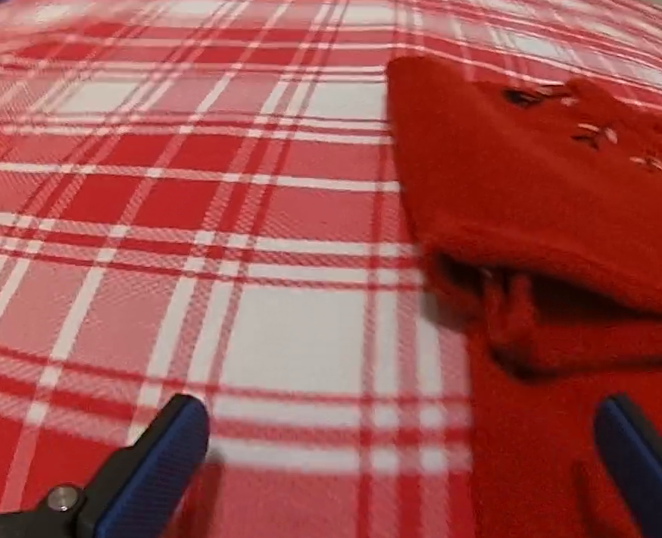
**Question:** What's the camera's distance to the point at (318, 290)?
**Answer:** 0.165 metres

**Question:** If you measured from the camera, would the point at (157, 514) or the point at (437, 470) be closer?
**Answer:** the point at (157, 514)

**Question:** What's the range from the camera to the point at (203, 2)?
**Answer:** 0.381 metres

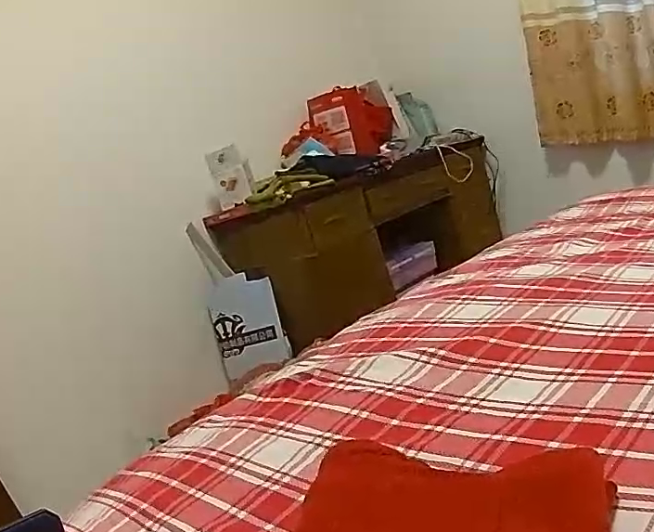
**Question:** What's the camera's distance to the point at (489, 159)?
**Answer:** 2.618 metres

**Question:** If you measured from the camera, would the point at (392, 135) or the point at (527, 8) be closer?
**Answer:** the point at (527, 8)

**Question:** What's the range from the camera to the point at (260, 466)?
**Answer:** 0.512 metres

